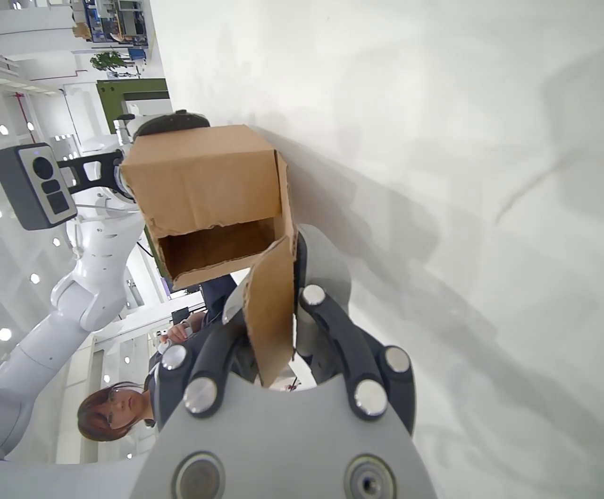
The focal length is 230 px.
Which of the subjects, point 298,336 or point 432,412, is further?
point 432,412

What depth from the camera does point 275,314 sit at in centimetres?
8.4

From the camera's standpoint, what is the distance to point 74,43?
4.279m

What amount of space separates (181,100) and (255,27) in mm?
335

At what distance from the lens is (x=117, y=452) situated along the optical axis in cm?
372.5

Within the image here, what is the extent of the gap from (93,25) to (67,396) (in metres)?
7.561

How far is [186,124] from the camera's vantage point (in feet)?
0.542

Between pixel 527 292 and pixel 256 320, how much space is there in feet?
0.291

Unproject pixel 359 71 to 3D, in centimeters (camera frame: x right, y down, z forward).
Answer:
(2.9, -7.2, 9.3)

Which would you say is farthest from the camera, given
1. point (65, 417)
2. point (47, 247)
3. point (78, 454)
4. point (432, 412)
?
point (47, 247)

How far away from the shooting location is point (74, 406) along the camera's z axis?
3855 mm

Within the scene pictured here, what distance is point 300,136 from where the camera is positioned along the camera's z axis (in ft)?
0.475

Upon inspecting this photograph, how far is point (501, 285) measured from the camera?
0.069 metres

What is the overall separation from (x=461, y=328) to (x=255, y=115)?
201 millimetres

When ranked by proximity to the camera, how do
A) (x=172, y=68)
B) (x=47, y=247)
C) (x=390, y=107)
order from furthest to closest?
(x=47, y=247)
(x=172, y=68)
(x=390, y=107)

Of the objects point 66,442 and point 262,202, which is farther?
point 66,442

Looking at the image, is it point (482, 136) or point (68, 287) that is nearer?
point (482, 136)

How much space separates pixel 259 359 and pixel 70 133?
25.665ft

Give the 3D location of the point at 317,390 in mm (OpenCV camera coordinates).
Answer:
(7, 41, 59)

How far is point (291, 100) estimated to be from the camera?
5.55 inches

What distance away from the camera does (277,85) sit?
149mm

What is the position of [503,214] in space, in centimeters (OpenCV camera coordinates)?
(6.5, -0.8, 6.4)

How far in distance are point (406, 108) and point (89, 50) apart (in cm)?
757.5
